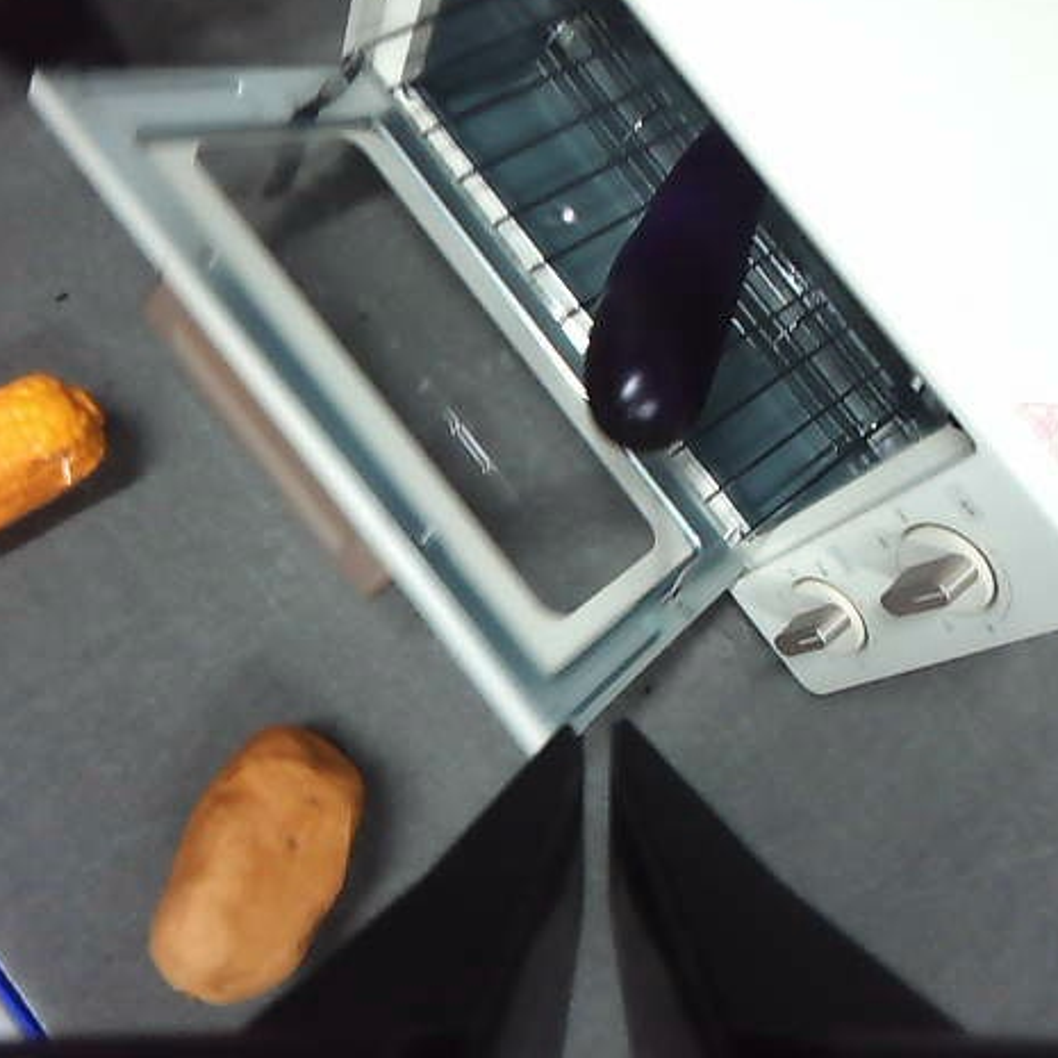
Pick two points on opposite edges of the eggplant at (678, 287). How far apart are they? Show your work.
Physical span: about 5.3 cm
Edges: (613, 266), (736, 307)
Span in the image = sqrt((736 - 613)^2 + (307 - 266)^2) = 130 px
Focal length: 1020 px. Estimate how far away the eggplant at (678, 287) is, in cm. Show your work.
Distance = focal length * physical span / span in the image = 1020 * 5.3 / 130 = 41.6 cm
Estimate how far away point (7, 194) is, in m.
0.43
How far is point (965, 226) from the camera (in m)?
0.33
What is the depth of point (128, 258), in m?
0.45
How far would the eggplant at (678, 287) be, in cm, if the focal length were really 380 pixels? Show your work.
Distance = focal length * physical span / span in the image = 380 * 5.3 / 130 = 15.5 cm
